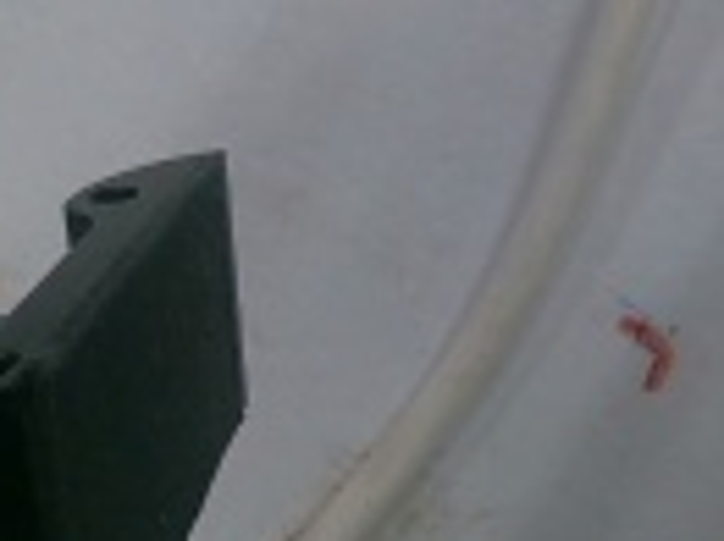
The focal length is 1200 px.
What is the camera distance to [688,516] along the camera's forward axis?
166 mm

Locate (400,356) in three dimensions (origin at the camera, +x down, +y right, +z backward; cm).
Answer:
(1.2, 0.6, -17.8)

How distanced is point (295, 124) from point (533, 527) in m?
0.069

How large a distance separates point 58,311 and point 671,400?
0.349ft

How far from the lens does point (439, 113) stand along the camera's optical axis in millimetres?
179

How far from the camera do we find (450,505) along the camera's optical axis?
6.86 inches

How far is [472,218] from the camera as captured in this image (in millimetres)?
176

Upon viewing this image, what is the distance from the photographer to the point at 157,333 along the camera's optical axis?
0.096 metres

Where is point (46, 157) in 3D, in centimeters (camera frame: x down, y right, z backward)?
(-1.8, -4.8, -19.3)

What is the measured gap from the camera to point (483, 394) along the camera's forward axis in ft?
0.570

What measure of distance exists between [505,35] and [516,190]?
23 mm

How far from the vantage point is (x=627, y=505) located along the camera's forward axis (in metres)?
0.168

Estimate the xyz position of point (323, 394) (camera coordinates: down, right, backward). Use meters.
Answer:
(0.018, -0.005, -0.180)

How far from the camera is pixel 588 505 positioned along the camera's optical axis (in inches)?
6.68

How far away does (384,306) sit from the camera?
0.179 m
